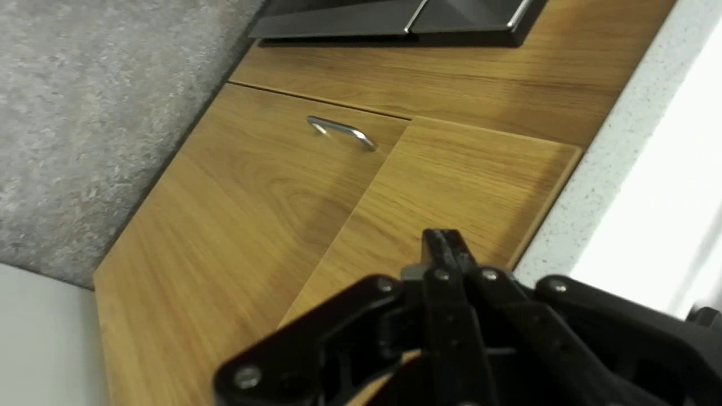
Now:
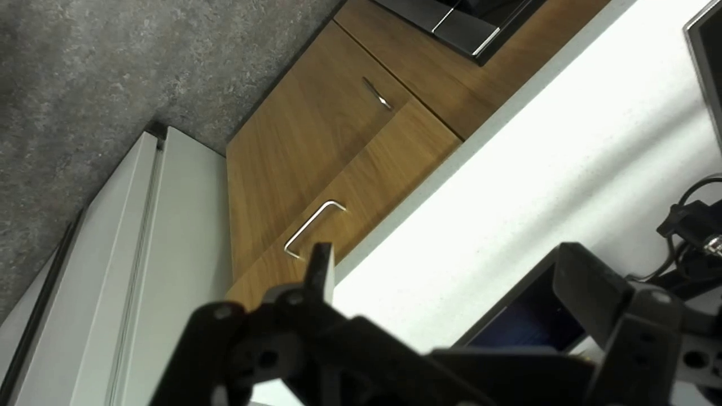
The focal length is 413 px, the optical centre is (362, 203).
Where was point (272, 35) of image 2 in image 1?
[145, 115]
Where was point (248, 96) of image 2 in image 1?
[120, 198]
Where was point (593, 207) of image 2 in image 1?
out of view
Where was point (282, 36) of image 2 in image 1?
[159, 115]
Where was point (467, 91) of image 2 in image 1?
[513, 83]
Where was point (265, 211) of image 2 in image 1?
[178, 364]
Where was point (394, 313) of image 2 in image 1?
out of view
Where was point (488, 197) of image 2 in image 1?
[635, 241]
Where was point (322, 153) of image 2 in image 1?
[265, 242]
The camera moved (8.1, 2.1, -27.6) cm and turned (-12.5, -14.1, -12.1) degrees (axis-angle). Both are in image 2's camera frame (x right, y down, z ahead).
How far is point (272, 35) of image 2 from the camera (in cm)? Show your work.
In image 1: (145, 115)
Lens distortion: small
Corrected for the turn = (145, 115) rotated by (12.5, 14.1, 12.1) degrees = (281, -7)
Disparity in y = -7 - 35 = -42 px
Pixels from centre = -7 - 203 = -210 px
Depth = (focal length * move down - pixels from centre * move ahead) / disparity = (413 * 2.1 - (-210) * (-27.6)) / (-42) = (867.3 - 5796) / (-42) = -4928.7 / (-42) = 117.3 cm
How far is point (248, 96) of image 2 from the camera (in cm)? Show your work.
In image 1: (120, 198)
Lens distortion: small
Corrected for the turn = (120, 198) rotated by (12.5, 14.1, 12.1) degrees = (250, 74)
Disparity in y = 74 - 96 = -22 px
Pixels from centre = 74 - 203 = -129 px
Depth = (focal length * move down - pixels from centre * move ahead) / disparity = (413 * 2.1 - (-129) * (-27.6)) / (-22) = (867.3 - 3560.4) / (-22) = -2693.1 / (-22) = 122.4 cm
